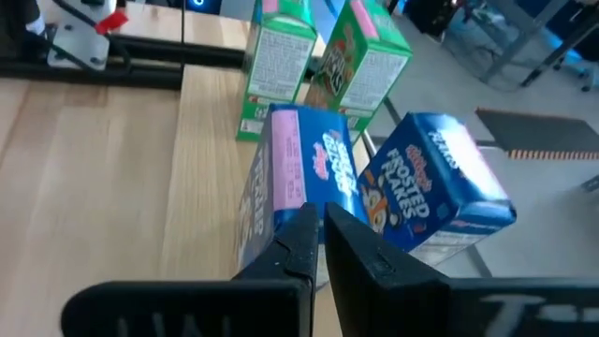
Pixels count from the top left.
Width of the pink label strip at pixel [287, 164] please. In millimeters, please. 13 millimeters.
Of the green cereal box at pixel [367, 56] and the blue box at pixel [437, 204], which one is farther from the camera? The green cereal box.
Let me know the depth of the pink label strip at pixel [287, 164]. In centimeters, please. 13.3 centimeters.
